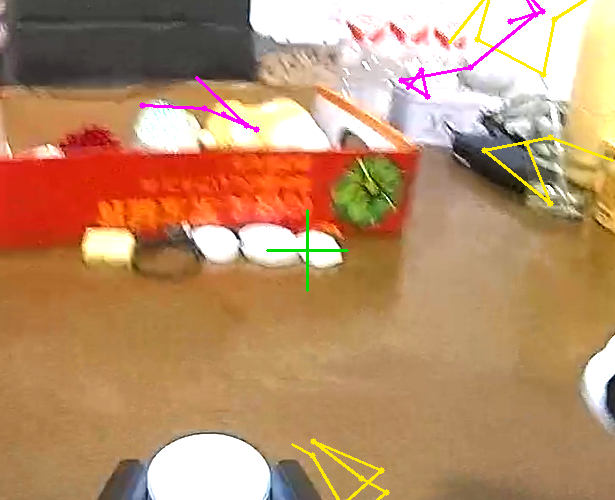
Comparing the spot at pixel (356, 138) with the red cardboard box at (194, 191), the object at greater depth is the spot at pixel (356, 138).
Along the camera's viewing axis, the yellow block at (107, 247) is 45.0 centimetres out.
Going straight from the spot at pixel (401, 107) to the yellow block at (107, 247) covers 49.0 centimetres.
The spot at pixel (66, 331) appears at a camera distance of 37.7 centimetres.
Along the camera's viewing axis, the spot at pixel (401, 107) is 83.6 centimetres out.
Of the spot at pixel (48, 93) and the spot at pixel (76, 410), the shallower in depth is the spot at pixel (76, 410).
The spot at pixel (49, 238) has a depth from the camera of 46.3 centimetres.
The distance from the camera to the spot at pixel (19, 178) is 43.5 centimetres.
